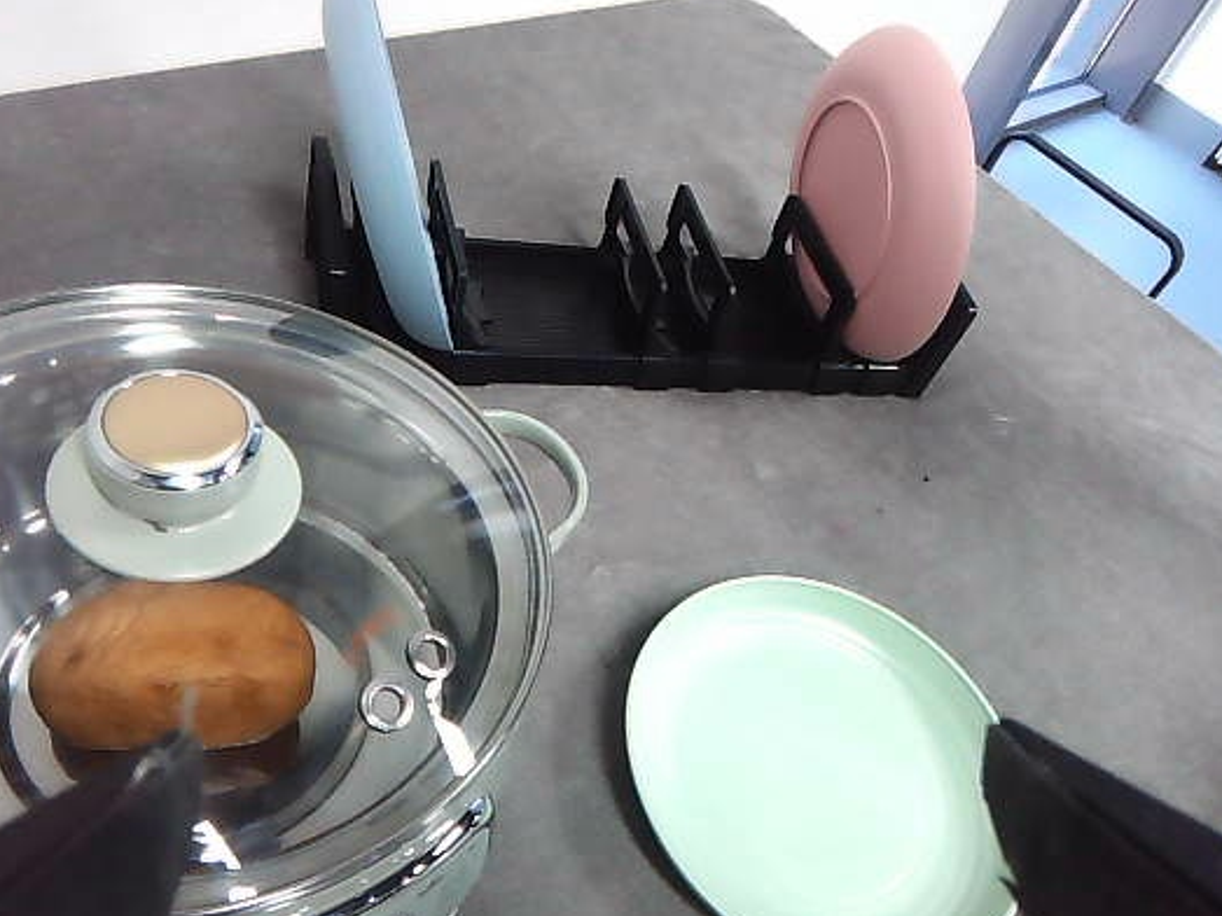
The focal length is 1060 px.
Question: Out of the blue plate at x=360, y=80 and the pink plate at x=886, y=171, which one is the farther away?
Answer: the pink plate

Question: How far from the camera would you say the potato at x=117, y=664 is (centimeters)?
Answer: about 35.6 cm

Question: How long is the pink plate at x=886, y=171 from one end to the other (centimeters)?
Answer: about 17.8 cm

